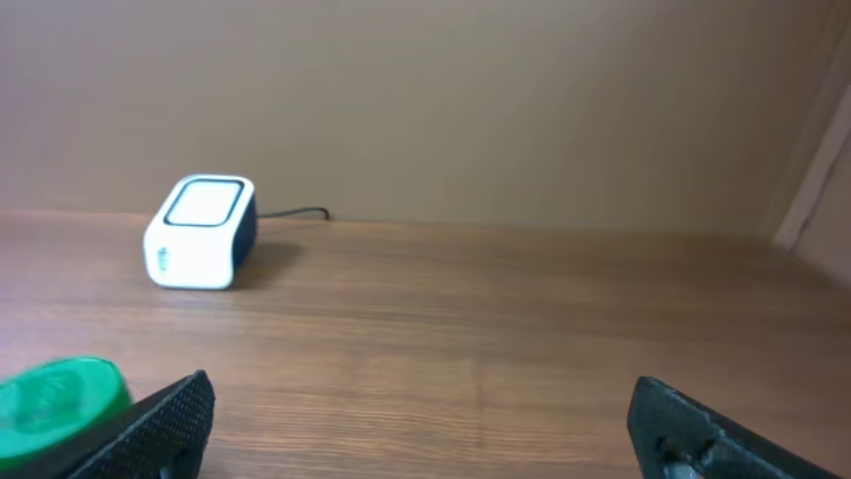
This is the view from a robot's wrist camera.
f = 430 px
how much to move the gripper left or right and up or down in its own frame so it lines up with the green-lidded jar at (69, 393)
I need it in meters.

0.179 to the left, 0.091 down

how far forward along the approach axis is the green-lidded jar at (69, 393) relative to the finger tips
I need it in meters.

0.092

